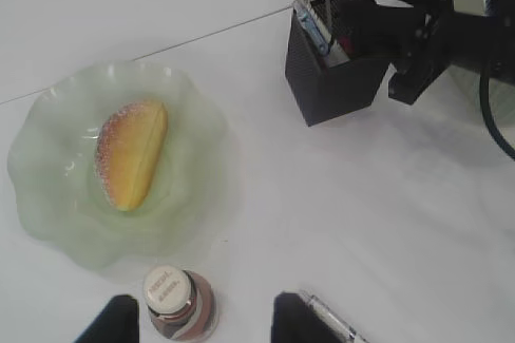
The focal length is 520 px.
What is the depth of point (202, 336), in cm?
44.1
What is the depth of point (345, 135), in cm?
54.7
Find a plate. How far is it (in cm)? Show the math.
Position in the image: (63, 207)
Endpoints: (12, 183), (222, 142)
Apparent span = √((222 − 12)² + (183 − 142)²) = 214 px
Real span ≈ 20.8 cm
Depth = focal length × real span ÷ apparent span = 520 × 20.8 ÷ 214 = 50.5 cm
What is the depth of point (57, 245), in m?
0.49
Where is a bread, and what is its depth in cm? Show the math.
Position in the image: (132, 137)
Endpoints: (112, 205), (141, 101)
Apparent span = √((141 − 112)² + (205 − 101)²) = 108 px
Real span ≈ 10.8 cm
Depth = focal length × real span ÷ apparent span = 520 × 10.8 ÷ 108 = 52.0 cm
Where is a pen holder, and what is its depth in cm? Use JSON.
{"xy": [328, 93], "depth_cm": 49.2}
